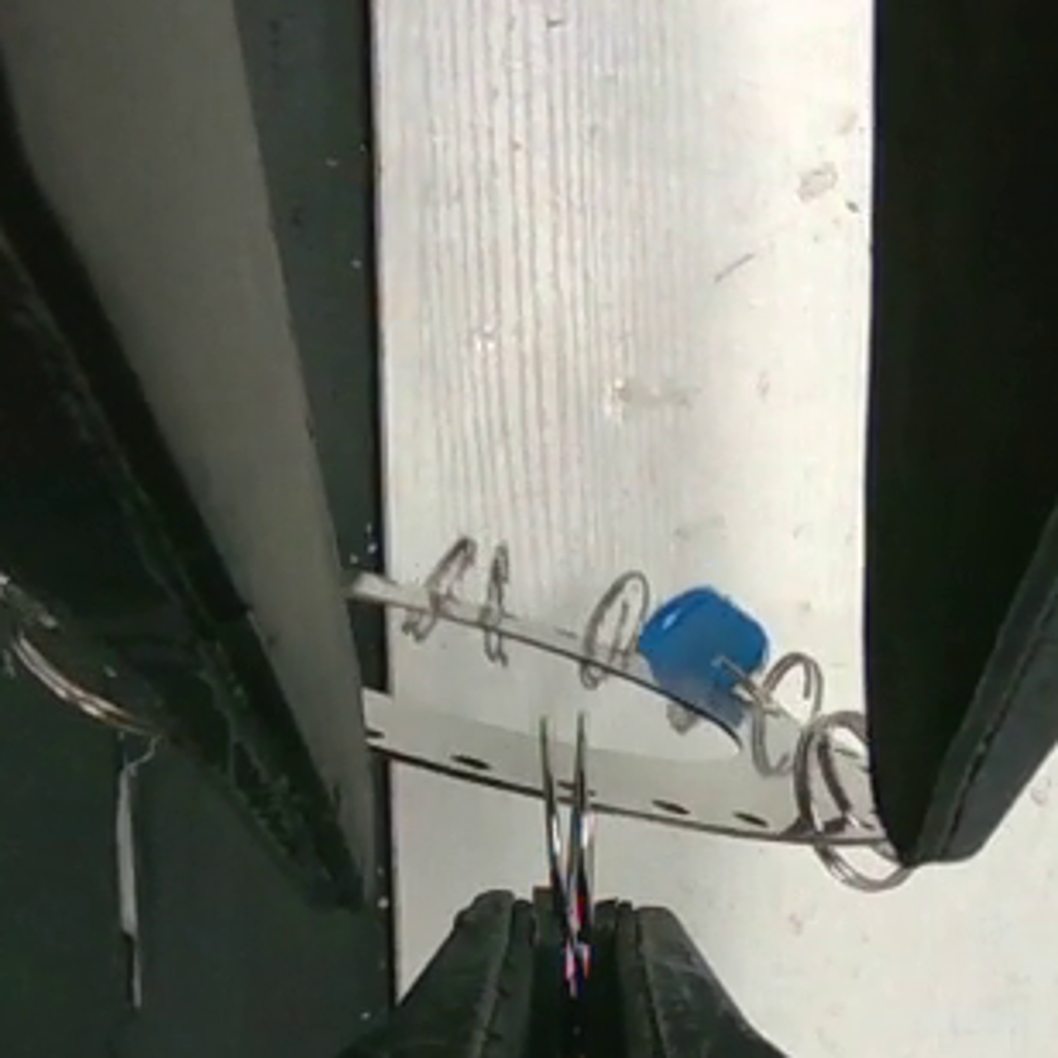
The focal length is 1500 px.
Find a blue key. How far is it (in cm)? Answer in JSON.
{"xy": [705, 644], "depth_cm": 37.5}
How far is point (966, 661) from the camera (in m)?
0.093
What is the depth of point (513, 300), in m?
0.354
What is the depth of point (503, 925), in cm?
12.8
